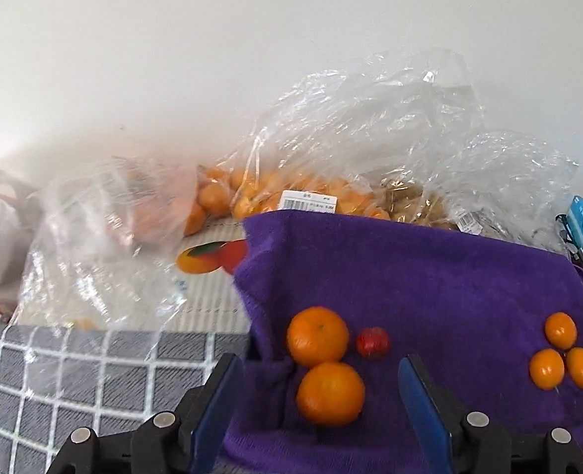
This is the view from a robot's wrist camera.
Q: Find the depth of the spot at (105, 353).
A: Roughly 18.5 cm.
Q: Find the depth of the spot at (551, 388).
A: Roughly 15.0 cm.
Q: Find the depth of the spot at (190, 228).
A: Roughly 30.4 cm.
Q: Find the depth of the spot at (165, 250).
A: Roughly 22.7 cm.
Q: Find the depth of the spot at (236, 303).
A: Roughly 24.2 cm.
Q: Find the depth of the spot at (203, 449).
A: Roughly 6.3 cm.
